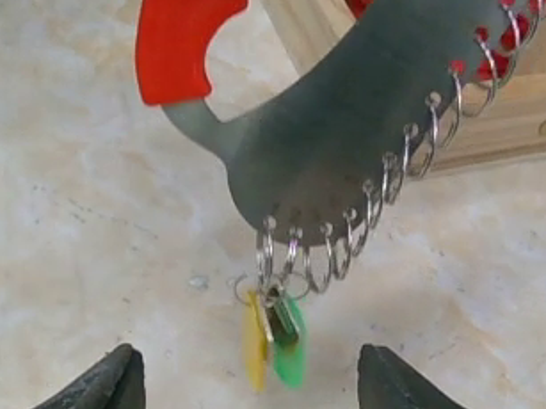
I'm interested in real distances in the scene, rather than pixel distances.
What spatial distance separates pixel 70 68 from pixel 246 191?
23.5 cm

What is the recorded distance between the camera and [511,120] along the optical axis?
1.193 feet

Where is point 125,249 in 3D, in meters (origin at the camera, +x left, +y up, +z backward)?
(0.069, -0.022, -0.327)

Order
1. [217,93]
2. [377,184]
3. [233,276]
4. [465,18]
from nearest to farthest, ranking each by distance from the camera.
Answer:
[465,18] < [377,184] < [233,276] < [217,93]

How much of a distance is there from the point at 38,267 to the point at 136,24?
183mm

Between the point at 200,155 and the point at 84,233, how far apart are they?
0.076 metres

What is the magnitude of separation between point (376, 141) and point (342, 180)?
15 mm

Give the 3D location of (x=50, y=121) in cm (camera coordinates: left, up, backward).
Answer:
(11.8, 4.3, -37.4)

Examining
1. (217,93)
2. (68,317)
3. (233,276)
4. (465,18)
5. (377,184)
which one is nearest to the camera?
(465,18)

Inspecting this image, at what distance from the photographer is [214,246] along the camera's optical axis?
0.335m

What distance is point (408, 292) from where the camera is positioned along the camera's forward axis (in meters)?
0.331

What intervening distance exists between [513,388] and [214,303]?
0.139 metres

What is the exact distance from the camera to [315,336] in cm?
30.9

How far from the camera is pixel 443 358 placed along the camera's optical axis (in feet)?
1.017

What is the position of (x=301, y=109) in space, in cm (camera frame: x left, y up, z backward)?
(-0.8, 2.6, -19.4)

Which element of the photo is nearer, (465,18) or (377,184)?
(465,18)

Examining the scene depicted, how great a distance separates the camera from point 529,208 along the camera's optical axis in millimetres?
376

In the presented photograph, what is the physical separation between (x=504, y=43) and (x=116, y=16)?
0.309 meters

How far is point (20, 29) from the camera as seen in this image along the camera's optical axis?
0.418 meters

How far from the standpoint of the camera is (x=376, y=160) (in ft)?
0.644

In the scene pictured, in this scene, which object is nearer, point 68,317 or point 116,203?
point 68,317

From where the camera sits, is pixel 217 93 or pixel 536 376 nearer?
pixel 536 376

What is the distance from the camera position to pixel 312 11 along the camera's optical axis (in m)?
0.392
